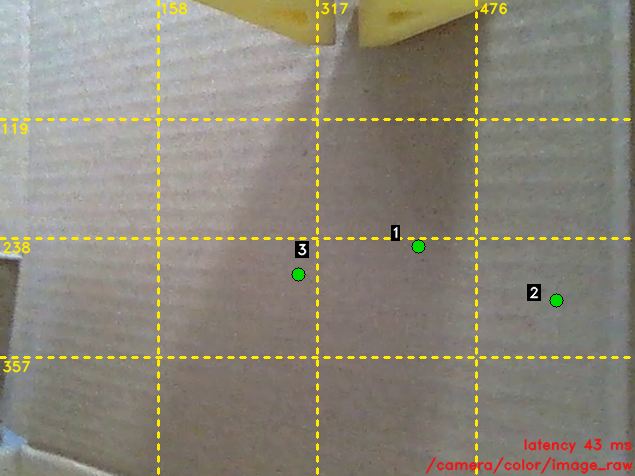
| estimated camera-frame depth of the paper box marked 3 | 11 centimeters. |
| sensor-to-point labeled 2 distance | 8 centimeters. |
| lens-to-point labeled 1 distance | 9 centimeters. |
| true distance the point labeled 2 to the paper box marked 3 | 5 centimeters. |
